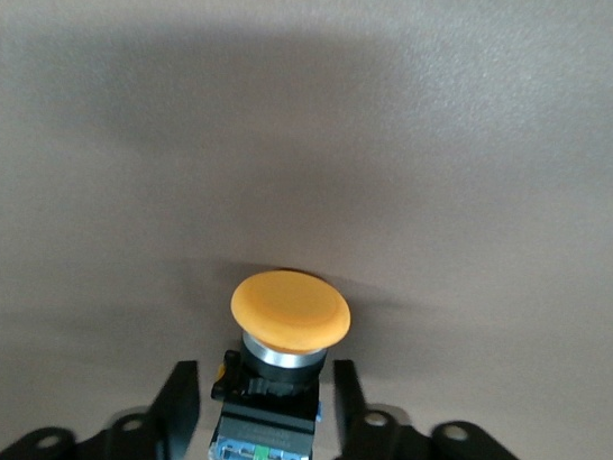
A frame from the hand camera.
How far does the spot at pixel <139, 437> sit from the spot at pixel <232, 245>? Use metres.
Approximately 0.067 metres.

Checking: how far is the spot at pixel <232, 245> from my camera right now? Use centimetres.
Approximately 15.3 centimetres.

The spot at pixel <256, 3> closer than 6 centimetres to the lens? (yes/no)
No.

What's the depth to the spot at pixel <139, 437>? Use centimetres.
Approximately 10.9 centimetres.

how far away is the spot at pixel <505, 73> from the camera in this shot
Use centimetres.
Approximately 13.1 centimetres.

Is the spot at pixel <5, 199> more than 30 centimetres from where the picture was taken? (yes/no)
No.

